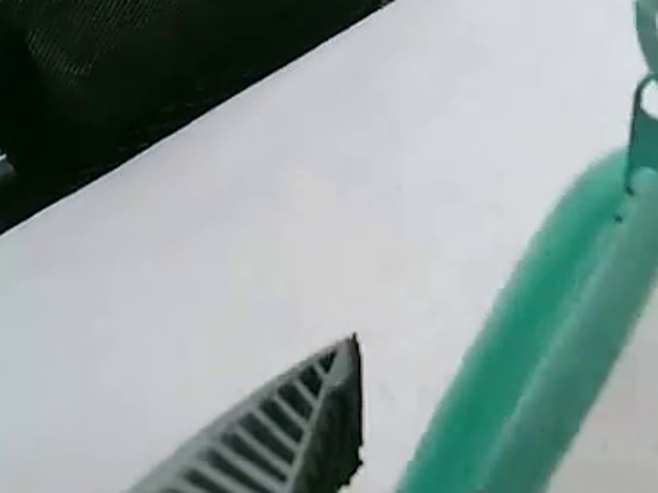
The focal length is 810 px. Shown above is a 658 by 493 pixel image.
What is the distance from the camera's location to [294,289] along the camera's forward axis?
0.37 m

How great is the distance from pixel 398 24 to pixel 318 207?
0.13 metres

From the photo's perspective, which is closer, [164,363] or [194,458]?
[194,458]

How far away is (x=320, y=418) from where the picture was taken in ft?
0.37

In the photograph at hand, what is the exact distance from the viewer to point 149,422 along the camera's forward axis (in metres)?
0.36

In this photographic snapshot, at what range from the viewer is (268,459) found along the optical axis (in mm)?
104

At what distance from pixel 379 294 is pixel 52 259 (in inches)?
8.02

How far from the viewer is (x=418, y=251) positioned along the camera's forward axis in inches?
13.62

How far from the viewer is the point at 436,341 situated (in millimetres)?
316

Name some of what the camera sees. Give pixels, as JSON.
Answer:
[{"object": "puller", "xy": [655, 138]}]

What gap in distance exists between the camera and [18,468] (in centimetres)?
37.7

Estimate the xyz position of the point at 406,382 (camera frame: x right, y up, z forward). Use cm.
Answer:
(3.0, -5.2, 31.2)

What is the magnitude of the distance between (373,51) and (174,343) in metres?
0.19

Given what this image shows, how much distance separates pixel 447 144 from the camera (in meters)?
0.38

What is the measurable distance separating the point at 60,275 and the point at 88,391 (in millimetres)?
85

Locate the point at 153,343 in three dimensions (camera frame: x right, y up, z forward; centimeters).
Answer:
(-8.0, -4.4, 38.5)

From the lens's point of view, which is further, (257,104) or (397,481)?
(257,104)

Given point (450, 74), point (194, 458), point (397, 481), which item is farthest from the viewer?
point (450, 74)
